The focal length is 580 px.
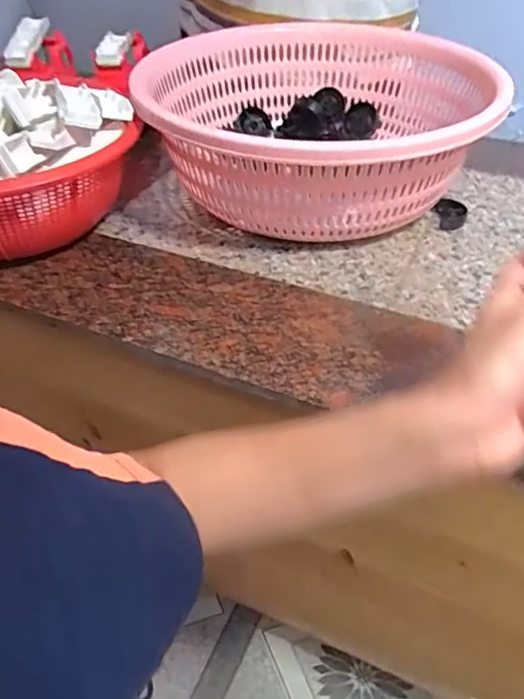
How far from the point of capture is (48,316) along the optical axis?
20.79 inches

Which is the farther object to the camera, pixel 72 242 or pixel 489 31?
pixel 489 31

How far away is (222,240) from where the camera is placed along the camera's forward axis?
2.040 ft

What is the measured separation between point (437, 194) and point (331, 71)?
1.010 ft

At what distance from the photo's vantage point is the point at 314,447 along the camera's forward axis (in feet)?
1.068

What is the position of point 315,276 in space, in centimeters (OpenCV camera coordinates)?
(5.2, -7.1, 57.0)

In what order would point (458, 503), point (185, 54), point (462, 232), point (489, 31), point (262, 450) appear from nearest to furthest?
point (262, 450), point (458, 503), point (462, 232), point (185, 54), point (489, 31)

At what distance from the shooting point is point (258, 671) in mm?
891

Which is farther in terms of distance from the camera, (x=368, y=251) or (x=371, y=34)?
(x=371, y=34)

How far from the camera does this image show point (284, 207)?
549mm

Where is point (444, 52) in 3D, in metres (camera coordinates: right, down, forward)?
(0.222, -0.360, 0.702)

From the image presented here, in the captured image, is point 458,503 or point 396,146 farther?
point 458,503

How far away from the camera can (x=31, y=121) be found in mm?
516

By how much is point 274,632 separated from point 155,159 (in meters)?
0.743

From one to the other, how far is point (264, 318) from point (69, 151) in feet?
0.786

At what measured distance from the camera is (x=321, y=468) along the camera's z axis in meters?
0.323

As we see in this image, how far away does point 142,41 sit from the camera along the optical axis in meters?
0.833

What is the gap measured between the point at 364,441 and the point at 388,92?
617 mm

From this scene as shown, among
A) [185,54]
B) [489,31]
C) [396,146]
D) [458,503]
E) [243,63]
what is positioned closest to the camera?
[396,146]

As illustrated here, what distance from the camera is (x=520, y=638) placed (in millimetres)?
646

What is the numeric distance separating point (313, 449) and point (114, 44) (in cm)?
71.8

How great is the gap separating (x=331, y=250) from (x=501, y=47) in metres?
1.143

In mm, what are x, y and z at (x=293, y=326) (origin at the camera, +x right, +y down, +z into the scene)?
(27, -20, 511)
